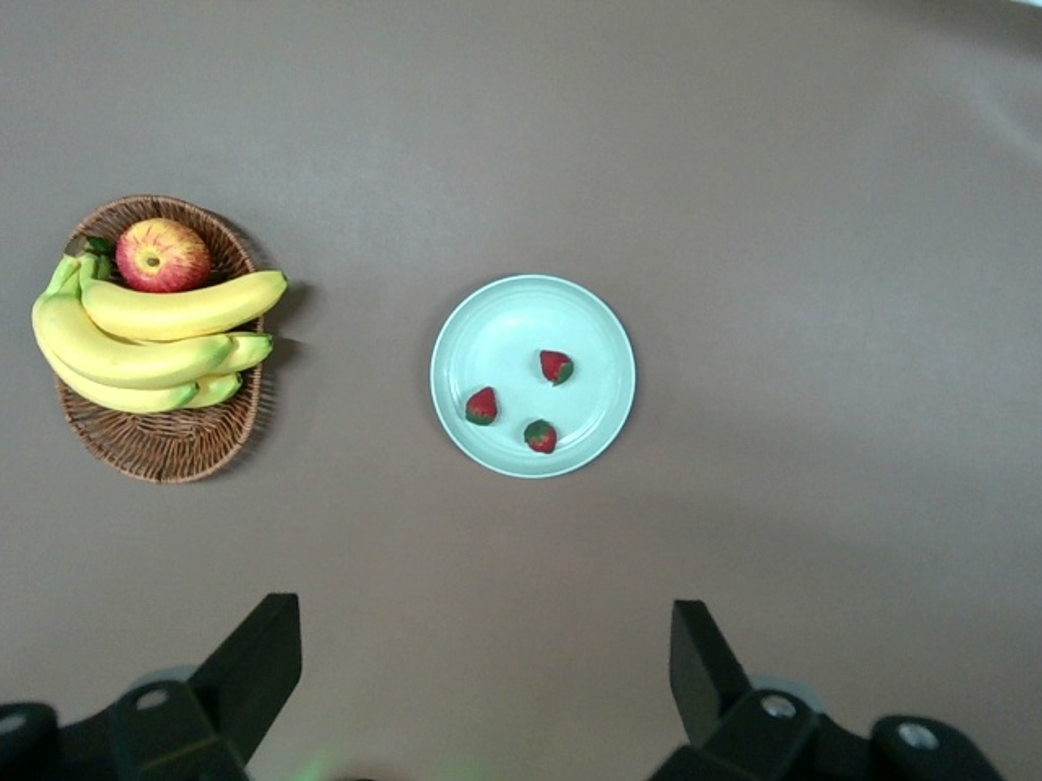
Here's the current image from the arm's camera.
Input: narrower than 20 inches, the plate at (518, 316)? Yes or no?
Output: Yes
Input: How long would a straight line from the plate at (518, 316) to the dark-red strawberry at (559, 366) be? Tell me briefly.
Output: approx 2.6 inches
